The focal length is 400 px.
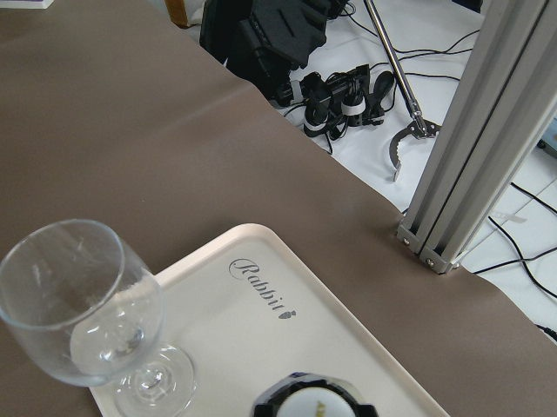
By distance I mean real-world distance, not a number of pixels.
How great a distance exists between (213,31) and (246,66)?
0.301 feet

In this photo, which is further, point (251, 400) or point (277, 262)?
point (277, 262)

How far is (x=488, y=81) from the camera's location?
10.76 inches

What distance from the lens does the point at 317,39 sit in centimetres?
73.7

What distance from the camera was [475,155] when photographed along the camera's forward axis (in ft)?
1.02

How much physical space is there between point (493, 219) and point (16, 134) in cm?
69.0

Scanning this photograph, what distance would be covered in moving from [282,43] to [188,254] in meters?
0.43

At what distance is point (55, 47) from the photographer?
697 mm

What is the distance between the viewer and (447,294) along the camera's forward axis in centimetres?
40.2

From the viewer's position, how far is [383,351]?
0.36 m

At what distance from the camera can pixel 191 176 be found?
0.51m

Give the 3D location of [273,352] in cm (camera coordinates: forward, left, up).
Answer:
(36.7, 0.5, -13.3)

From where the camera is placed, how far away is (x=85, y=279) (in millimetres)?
229

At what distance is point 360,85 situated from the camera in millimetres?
639

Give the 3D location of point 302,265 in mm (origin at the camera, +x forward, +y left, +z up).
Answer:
(414, -24, -60)

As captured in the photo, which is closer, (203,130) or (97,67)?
(203,130)

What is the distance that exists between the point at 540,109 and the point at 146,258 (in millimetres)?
375

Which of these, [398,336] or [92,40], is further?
[92,40]

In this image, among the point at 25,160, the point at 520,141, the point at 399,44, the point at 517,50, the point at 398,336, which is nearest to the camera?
the point at 517,50

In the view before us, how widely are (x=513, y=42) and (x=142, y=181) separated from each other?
41.2 centimetres

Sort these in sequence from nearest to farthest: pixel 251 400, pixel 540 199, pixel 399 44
pixel 251 400
pixel 540 199
pixel 399 44

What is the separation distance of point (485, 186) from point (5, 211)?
1.677 feet

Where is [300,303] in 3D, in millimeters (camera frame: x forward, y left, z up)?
(396, -21, -95)
